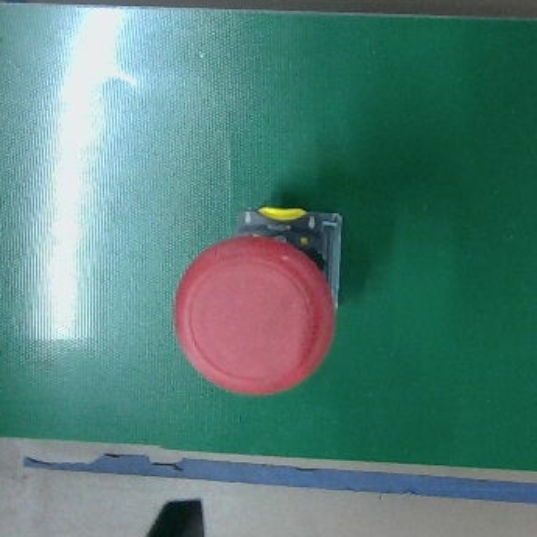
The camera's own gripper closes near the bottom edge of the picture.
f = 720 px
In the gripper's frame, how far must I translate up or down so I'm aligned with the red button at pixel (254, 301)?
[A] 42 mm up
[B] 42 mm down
[A] 42 mm up
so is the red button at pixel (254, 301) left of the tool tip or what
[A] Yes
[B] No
[A] Yes
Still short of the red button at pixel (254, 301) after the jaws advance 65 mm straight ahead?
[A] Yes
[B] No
[B] No
